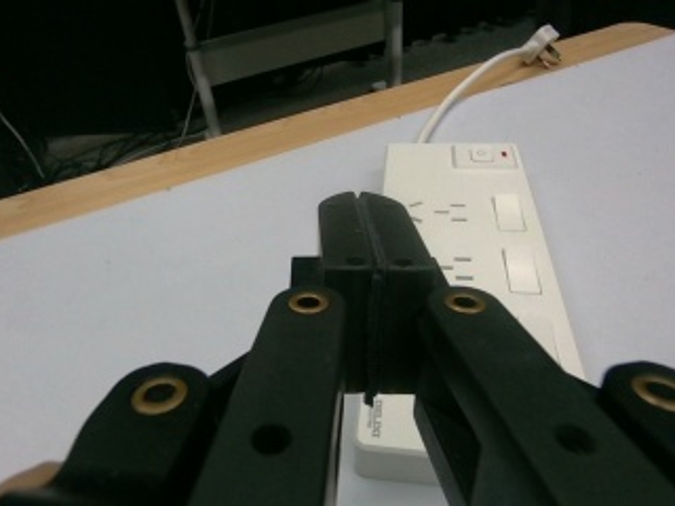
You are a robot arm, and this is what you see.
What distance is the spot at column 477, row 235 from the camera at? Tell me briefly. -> 9.7 inches.
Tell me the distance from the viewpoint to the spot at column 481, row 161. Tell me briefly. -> Depth: 11.6 inches.
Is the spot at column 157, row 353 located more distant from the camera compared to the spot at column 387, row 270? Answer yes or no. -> Yes.
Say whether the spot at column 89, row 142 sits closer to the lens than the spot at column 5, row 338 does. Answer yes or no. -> No.
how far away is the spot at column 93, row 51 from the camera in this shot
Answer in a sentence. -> Its depth is about 63.5 inches.
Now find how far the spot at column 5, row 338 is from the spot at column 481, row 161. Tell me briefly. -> roughly 11.8 inches
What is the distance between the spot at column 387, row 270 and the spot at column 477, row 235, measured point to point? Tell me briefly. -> Somewhere around 6.9 inches.
